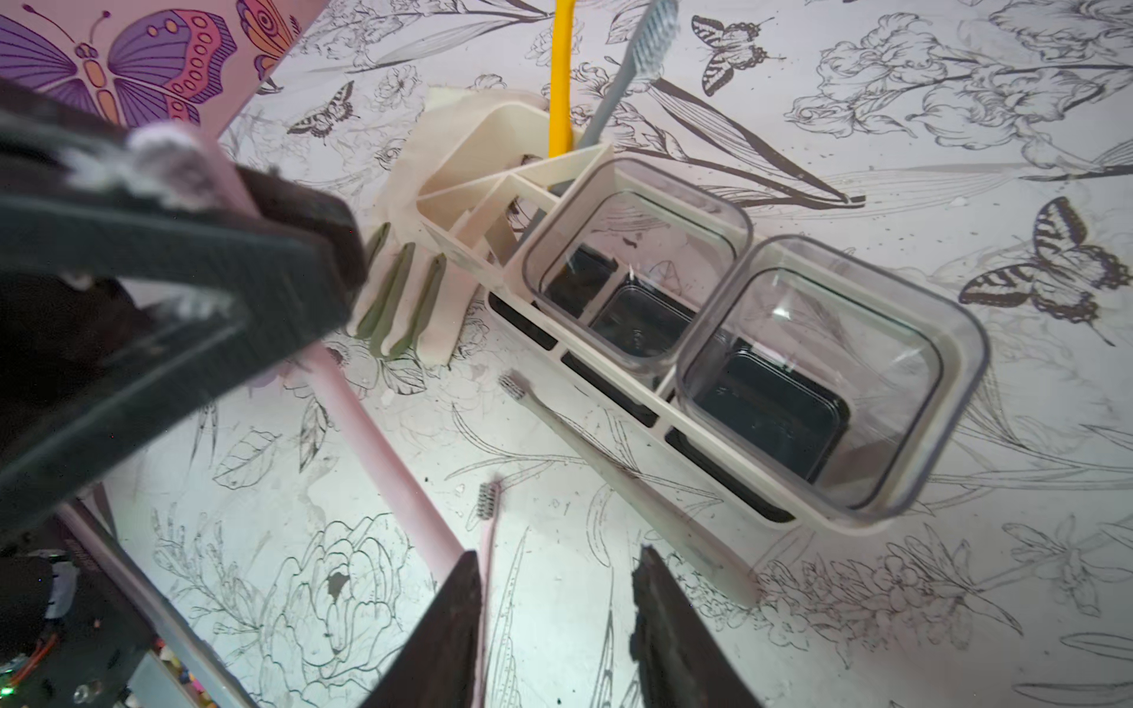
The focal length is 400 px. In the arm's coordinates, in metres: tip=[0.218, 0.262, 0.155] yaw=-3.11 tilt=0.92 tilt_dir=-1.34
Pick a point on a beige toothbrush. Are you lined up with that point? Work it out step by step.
Beige toothbrush: pixel (714, 559)
Going straight down, the gripper lands at: (621, 557)
Error right in the image ≈ 0.048 m
Error up in the image ≈ 0.000 m
Image right, in the arm's axes = (cos(yaw), sin(yaw)) = (cos(-3.11), sin(-3.11)) = (-1.000, -0.032)
Image up, in the arm's axes = (-sin(yaw), cos(yaw)) = (0.032, -1.000)
Move = error right × image right + error up × image up = 0.048 × (-1.000, -0.032) + 0.000 × (0.032, -1.000) = (-0.048, -0.002) m
Target = tip + move = (0.218, 0.262) + (-0.048, -0.002) = (0.170, 0.260) m
Distance to move = √((-0.048)² + (-0.002)²) = 0.048 m
Lined up (within 0.02 m)? 0.048 ≥ 0.02, so no
